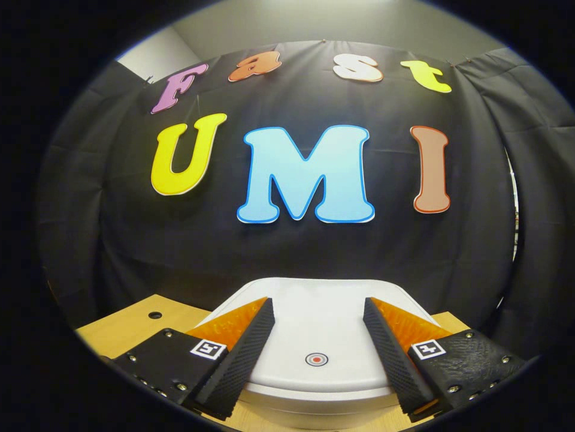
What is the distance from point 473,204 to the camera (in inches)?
14.74

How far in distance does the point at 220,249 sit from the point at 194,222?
0.392 ft

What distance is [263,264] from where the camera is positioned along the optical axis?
1.573 ft

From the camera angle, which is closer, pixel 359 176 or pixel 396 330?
pixel 396 330

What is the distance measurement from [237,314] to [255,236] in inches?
14.28

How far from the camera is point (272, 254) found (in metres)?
0.472

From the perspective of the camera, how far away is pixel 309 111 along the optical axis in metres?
0.455

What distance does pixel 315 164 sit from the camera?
1.416ft

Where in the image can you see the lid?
[324,324]

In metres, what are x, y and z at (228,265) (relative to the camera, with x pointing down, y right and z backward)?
(0.152, -0.169, -0.498)

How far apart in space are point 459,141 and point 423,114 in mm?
157

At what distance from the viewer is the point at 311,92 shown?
459 millimetres

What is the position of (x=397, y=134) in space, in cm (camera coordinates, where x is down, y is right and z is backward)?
(-25.8, 28.6, -41.0)

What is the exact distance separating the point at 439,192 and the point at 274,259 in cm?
50.4

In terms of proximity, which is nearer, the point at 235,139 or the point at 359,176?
the point at 359,176

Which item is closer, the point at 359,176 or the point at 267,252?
the point at 359,176

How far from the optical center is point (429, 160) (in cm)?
39.7

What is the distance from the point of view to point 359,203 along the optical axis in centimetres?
41.5
